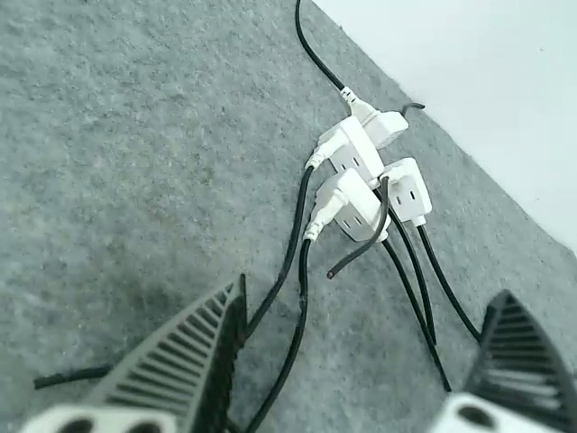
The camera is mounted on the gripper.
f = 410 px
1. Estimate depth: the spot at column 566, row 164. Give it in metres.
It's about 0.542 metres away.
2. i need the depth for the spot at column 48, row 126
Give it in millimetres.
It's about 178 millimetres away.
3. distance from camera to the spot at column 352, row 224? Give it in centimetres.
28.6 centimetres from the camera.
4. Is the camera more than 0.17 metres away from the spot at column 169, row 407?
No.
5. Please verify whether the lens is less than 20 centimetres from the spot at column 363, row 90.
No.
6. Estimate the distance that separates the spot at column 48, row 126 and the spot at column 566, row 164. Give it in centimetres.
About 60.1 centimetres apart.
